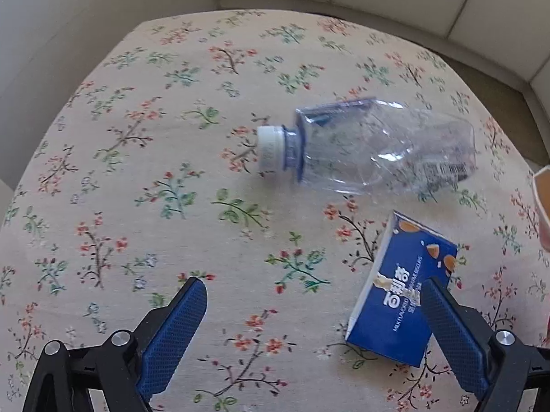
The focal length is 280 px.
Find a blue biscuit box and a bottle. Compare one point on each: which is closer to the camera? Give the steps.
Blue biscuit box: pixel (386, 323), depth ≈ 15.6 cm
Bottle: pixel (366, 146), depth ≈ 19.6 cm
Compare the depths: 15.6 < 19.6
Closer to the camera: blue biscuit box
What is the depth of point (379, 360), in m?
0.161
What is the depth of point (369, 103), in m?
0.200
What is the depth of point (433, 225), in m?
0.211
